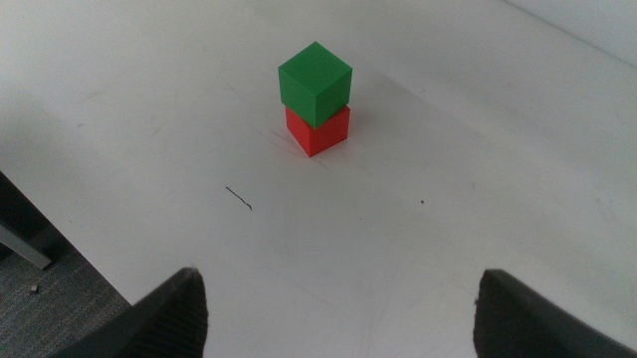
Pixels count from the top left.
the red cube offset from the jaw tips along pointing direction (centimetres): 34.6
sideways offset of the red cube from fingertips (centimetres): left by 0.4
